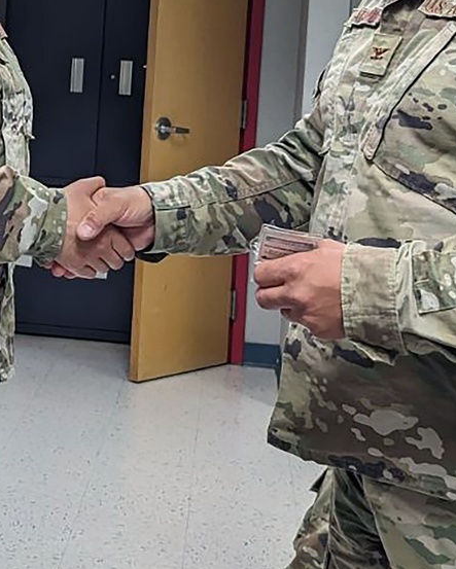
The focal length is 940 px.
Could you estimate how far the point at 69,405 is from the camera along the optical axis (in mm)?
3754

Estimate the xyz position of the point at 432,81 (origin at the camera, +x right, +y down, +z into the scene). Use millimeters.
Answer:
(243, -241, 1103)

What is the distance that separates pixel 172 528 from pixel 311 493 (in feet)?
1.88

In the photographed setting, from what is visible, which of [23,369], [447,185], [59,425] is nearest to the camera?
[447,185]

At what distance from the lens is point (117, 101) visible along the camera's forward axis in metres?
4.52

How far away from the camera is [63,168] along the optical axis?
4.61 metres

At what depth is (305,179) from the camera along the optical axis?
154cm

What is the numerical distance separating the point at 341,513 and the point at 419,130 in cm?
55

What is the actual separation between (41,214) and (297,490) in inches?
75.3

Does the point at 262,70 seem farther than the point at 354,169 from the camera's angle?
Yes

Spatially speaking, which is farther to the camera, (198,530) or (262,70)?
(262,70)

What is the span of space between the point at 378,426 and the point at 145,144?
2.95 metres

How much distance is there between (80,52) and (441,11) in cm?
357

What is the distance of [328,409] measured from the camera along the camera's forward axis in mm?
1198

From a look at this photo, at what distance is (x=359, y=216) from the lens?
3.82ft

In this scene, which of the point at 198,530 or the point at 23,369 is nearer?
the point at 198,530

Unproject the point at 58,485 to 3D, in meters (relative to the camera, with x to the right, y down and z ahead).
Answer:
(-0.53, 0.62, 2.99)

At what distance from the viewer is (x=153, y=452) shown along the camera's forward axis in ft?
10.9

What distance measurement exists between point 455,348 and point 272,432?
356 millimetres

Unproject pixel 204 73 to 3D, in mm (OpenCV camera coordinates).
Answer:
(-105, -942, 4122)

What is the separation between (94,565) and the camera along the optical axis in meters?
2.50

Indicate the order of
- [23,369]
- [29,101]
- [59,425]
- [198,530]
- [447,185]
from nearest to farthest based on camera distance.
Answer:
[447,185] < [29,101] < [198,530] < [59,425] < [23,369]

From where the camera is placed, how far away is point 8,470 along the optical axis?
121 inches
